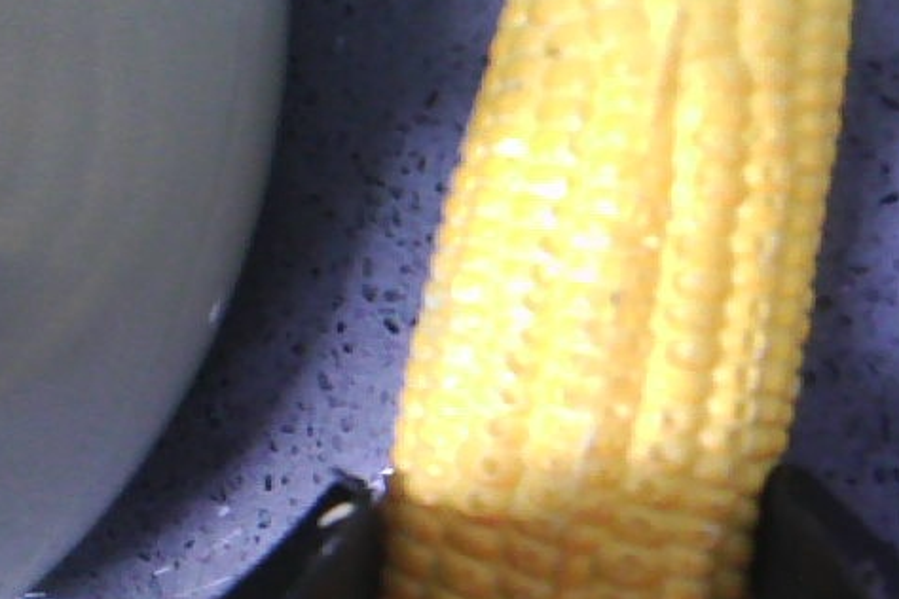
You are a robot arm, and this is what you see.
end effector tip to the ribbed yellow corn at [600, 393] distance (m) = 0.03
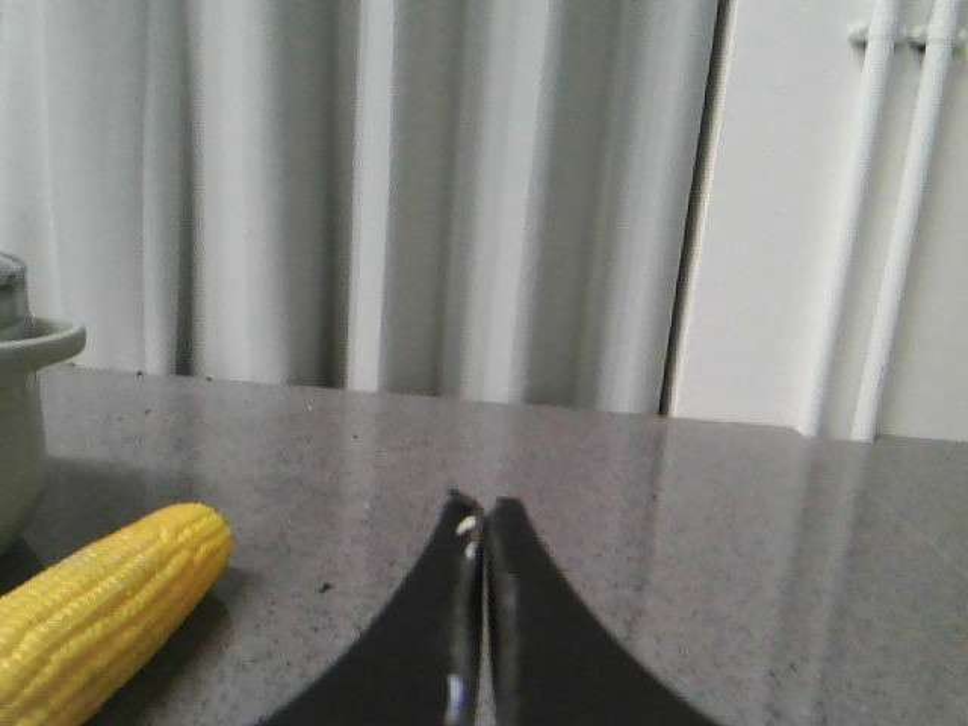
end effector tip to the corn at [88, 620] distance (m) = 0.20
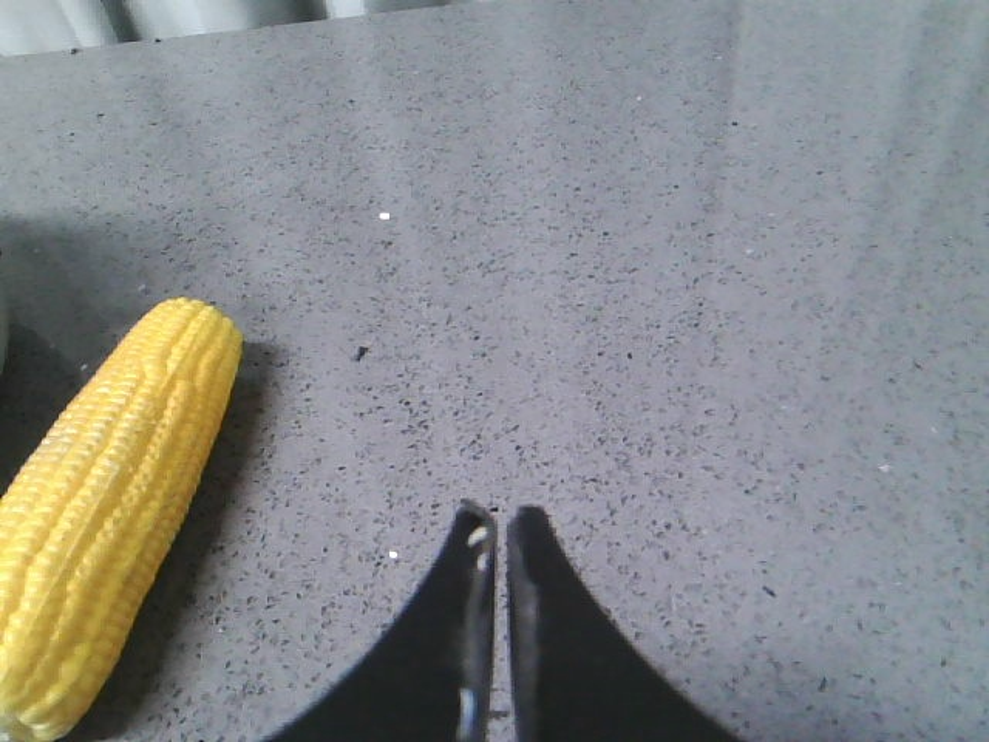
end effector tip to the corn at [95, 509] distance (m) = 0.16
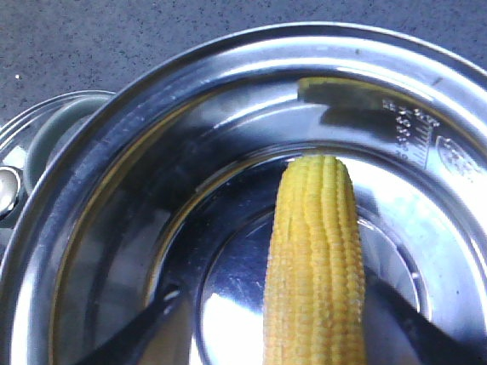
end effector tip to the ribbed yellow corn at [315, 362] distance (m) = 0.03
